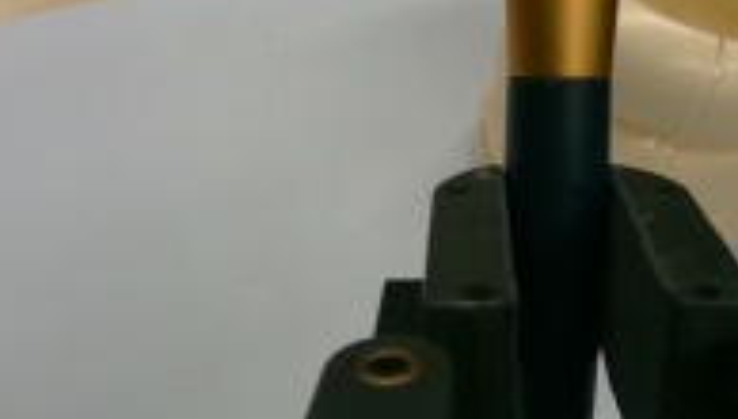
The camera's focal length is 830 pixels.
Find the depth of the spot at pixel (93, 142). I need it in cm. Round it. 29 cm or so.
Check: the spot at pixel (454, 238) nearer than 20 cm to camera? yes
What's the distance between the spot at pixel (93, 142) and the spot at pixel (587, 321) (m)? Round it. Estimated: 0.24 m.
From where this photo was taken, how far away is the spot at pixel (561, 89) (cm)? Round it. 8 cm from the camera.
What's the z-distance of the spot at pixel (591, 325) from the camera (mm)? Looks like 94 mm.
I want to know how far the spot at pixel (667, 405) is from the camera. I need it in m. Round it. The camera is 0.07 m from the spot at pixel (667, 405).
